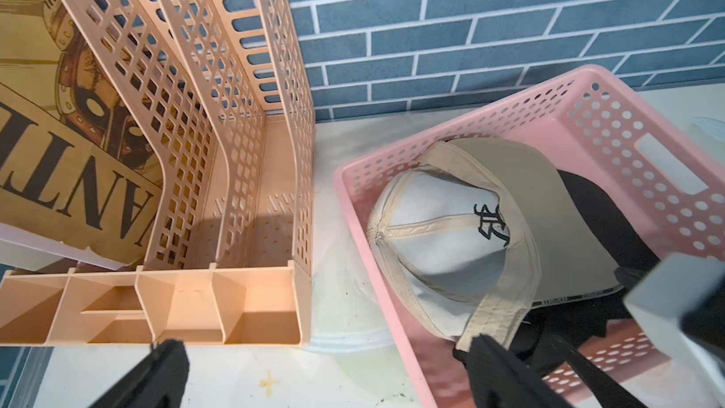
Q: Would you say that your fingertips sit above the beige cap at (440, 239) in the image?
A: No.
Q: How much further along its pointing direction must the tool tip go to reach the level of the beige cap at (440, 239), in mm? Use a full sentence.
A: Moving straight along its axis, the tool tip reaches the level of the beige cap at (440, 239) after 187 millimetres.
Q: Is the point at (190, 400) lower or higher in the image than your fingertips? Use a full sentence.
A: In the image, the point at (190, 400) appears lower than the fingertips.
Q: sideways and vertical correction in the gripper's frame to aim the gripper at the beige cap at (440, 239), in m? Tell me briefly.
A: It's 0.120 metres to the right and 0.110 metres down.
